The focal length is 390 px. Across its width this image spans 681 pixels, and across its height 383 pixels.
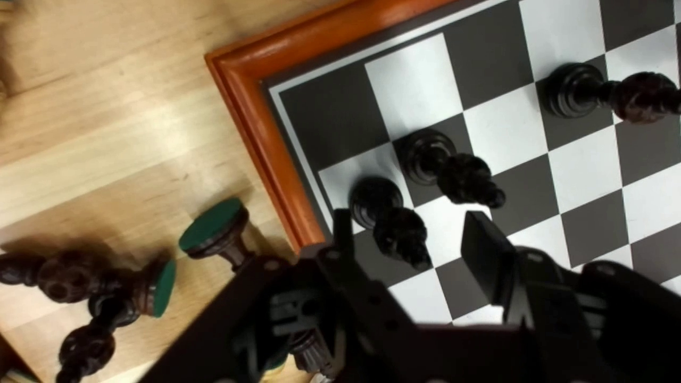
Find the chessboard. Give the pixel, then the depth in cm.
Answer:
(314, 39), 17.9 cm

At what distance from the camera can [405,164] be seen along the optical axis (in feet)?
0.632

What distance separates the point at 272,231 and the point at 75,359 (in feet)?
0.339

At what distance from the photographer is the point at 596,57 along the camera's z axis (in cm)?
20.0

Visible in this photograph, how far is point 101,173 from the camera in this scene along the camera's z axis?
0.647ft

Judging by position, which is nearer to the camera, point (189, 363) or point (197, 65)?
point (189, 363)

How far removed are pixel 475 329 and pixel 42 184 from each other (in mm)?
210

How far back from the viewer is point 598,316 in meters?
0.113

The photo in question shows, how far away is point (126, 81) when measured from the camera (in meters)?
0.186

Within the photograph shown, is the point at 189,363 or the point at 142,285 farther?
the point at 142,285

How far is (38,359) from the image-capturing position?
8.73 inches

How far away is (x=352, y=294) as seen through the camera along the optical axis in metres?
0.096

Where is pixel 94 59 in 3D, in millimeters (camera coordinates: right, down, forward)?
(-115, -61, 182)

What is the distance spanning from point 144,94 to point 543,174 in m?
0.211

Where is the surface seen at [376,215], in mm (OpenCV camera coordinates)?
(17, 11, 185)

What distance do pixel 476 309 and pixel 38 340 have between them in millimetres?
251

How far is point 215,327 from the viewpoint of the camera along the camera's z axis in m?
0.090

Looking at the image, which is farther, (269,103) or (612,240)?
(612,240)
